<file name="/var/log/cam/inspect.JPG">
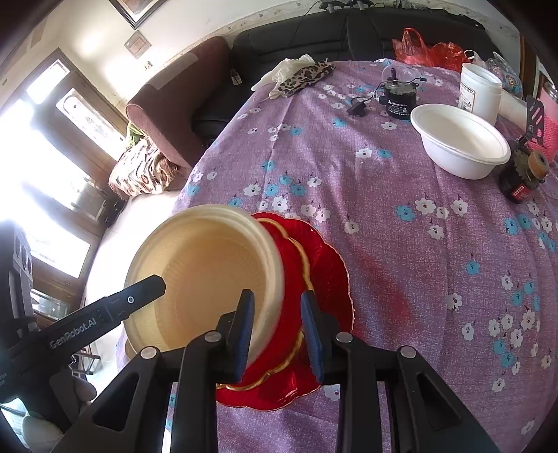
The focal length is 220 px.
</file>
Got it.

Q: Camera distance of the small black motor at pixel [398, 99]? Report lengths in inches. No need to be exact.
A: 10
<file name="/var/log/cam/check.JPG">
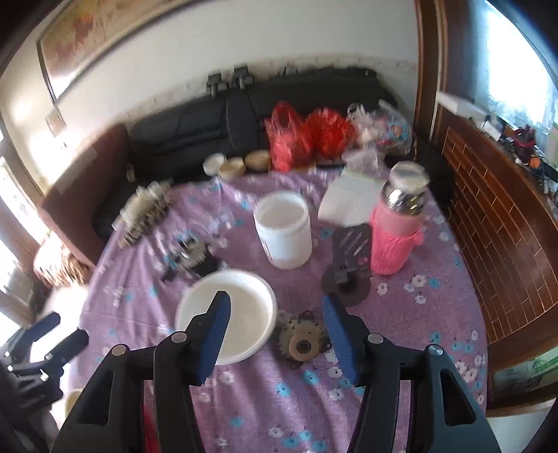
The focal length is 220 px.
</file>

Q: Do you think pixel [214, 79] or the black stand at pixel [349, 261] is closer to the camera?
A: black stand at pixel [349, 261]
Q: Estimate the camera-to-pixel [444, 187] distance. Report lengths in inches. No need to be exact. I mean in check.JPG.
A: 32
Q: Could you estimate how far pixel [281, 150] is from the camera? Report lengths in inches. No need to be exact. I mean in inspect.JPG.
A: 13
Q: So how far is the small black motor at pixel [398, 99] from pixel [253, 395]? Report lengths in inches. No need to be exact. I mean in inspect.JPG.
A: 17
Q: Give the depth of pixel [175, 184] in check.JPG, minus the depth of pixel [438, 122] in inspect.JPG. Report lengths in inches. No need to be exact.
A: 44
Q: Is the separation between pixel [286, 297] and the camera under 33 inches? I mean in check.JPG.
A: yes
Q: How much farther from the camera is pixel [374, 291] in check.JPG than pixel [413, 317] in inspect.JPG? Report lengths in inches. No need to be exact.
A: 6
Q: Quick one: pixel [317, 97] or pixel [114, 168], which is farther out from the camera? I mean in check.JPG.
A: pixel [114, 168]
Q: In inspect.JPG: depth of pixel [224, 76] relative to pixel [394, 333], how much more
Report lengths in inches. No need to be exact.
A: 41
